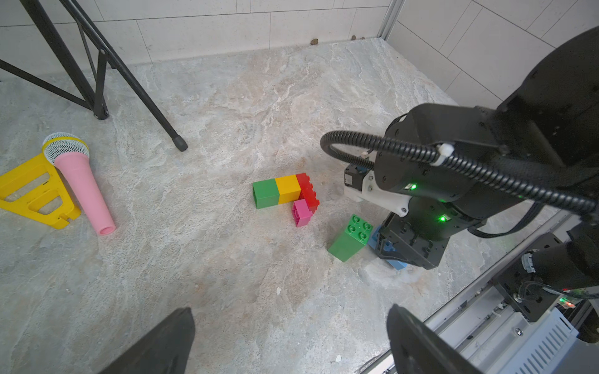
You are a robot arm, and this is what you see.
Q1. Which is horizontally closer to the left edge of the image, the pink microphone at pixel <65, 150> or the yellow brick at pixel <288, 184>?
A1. The pink microphone

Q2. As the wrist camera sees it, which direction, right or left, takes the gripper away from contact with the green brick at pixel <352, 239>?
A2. Left

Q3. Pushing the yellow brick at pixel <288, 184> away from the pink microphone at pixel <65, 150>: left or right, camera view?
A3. Right

